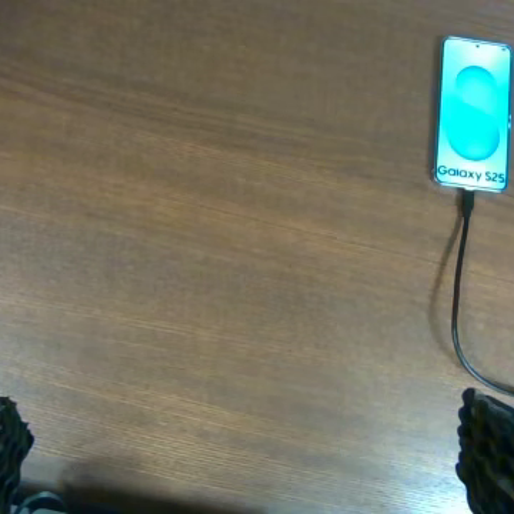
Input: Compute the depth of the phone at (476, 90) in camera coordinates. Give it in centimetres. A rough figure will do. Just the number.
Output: 44
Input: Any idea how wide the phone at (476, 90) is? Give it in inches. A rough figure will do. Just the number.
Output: 3
